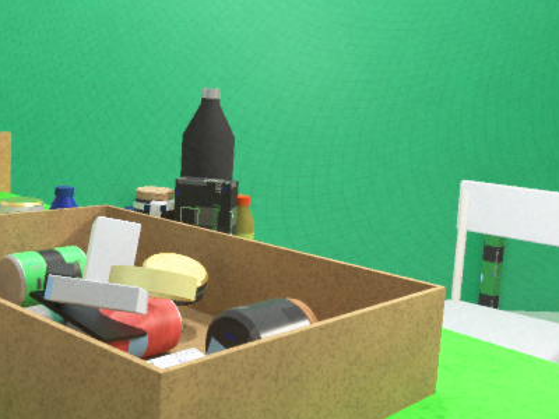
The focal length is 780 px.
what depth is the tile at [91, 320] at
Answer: 804 mm
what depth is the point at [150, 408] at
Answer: 558 mm
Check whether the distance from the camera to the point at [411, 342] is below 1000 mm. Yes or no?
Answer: Yes
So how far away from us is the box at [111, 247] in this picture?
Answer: 950 mm
